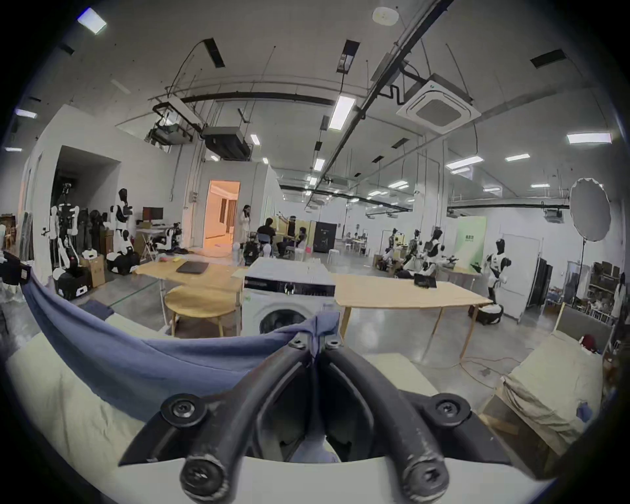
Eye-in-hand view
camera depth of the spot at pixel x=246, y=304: 1.10 metres
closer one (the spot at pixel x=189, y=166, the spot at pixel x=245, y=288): the spot at pixel x=245, y=288
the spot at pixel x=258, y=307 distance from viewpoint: 1.11 metres
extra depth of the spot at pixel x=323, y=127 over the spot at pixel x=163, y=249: 3.43 metres
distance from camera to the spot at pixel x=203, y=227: 5.54 metres
